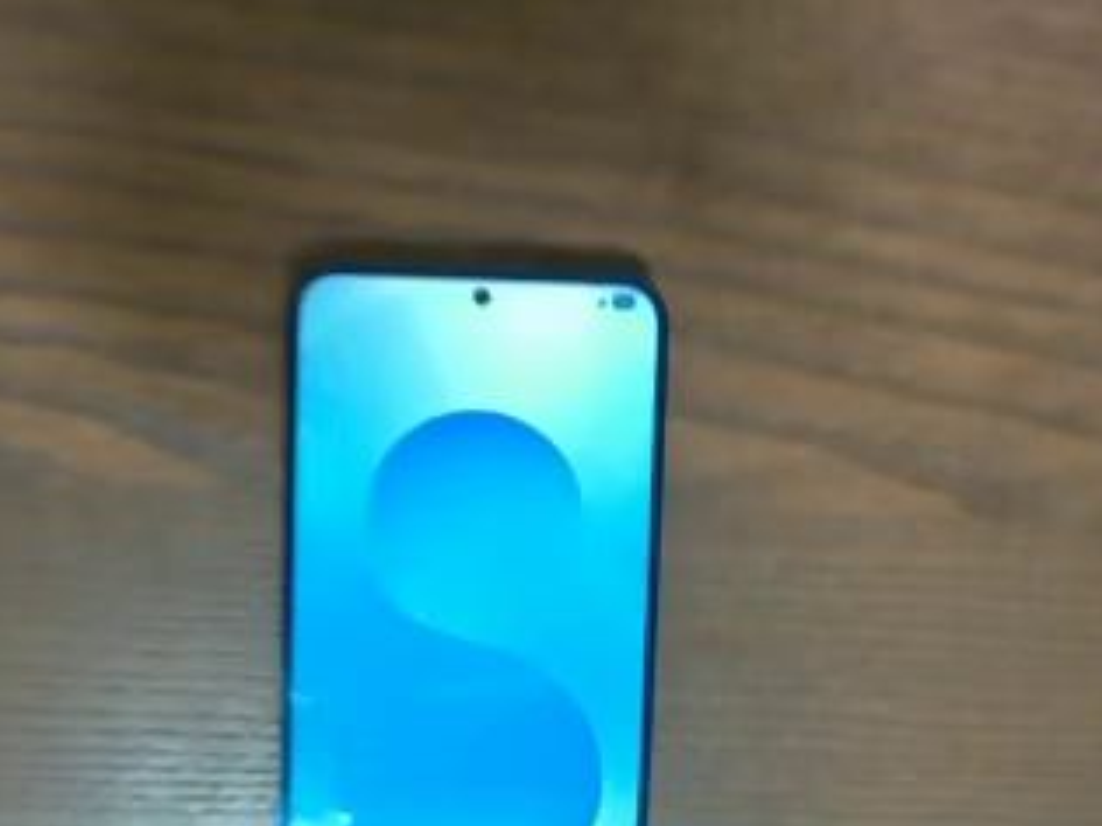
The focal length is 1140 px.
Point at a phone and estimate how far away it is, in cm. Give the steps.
Location: (474, 355)
Endpoints: (287, 641), (651, 651)
Apparent span = sqrt((651 - 287)^2 + (651 - 641)^2) = 364 px
Physical span ≈ 7.3 cm
Distance = focal length * physical span / apparent span = 1140 * 7.3 / 364 = 22.9 cm
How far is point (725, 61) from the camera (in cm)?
23.4
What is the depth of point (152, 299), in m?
0.23
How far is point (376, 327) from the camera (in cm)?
22.1
